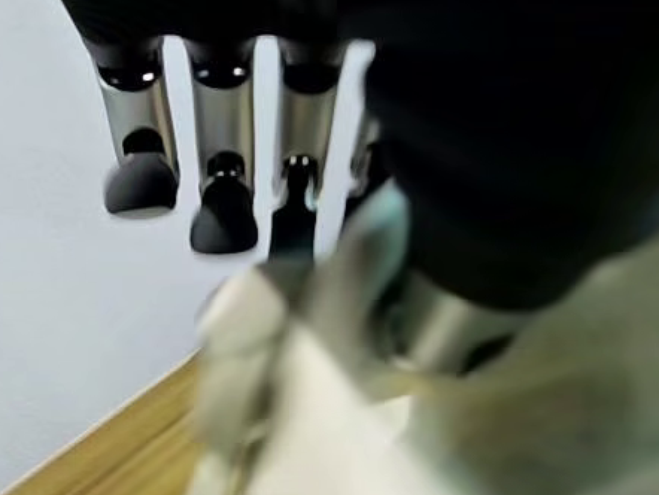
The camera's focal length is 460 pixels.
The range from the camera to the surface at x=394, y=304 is 3.0 in.
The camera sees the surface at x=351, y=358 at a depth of 3.1 in.
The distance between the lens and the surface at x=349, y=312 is 3.1 in.
